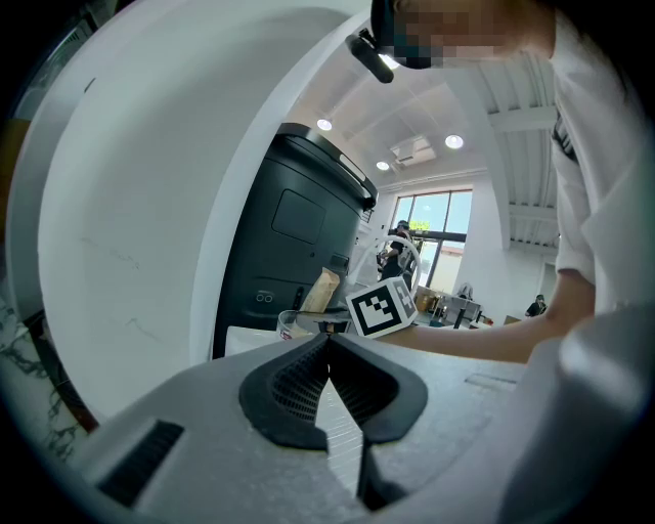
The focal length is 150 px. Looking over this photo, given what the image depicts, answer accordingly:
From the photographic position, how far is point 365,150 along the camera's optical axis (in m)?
5.219

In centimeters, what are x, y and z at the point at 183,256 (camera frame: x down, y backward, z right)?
(-0.1, -9.3, -11.0)

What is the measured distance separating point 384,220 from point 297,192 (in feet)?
21.629

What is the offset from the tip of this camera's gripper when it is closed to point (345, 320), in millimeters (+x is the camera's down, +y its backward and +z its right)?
(39, -106, 18)

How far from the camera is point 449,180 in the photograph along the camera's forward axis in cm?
420.5

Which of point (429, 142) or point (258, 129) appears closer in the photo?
point (258, 129)

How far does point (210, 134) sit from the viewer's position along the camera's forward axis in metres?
0.082

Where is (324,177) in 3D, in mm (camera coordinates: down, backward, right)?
(-258, -463, -8)

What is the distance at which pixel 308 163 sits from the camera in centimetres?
41.8

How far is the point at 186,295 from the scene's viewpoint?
9.8cm

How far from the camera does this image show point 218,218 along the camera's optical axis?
130 mm

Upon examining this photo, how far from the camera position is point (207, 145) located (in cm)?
8.4

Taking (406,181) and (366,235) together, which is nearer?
(406,181)

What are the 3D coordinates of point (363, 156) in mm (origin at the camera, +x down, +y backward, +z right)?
(-4134, -5520, 1468)

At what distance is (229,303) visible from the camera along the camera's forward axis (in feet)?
1.212

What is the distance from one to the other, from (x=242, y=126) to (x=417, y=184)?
6890 mm

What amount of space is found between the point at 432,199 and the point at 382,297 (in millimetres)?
6677

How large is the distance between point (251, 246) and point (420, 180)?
6.447 metres

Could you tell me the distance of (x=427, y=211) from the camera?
5.171 metres

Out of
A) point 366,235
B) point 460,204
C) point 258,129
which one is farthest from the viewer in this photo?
point 366,235

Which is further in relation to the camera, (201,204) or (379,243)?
(379,243)

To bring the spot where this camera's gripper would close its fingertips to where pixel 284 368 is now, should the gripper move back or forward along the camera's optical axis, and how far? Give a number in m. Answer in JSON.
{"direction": "back", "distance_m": 0.047}

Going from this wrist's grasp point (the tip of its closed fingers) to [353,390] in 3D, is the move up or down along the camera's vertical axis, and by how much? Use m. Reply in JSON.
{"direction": "down", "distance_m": 0.025}

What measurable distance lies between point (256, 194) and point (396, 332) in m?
0.420

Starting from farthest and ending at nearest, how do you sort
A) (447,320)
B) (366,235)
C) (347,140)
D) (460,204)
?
(366,235) → (347,140) → (460,204) → (447,320)

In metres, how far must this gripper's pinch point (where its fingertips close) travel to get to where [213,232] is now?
0.140

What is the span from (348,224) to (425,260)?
5.514 meters
